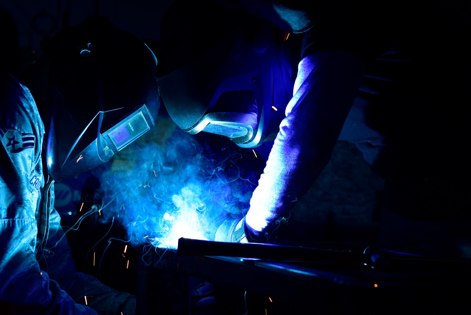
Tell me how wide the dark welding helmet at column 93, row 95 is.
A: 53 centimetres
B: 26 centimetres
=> B
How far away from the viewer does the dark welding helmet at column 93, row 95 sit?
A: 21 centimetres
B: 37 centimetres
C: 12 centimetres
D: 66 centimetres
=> D
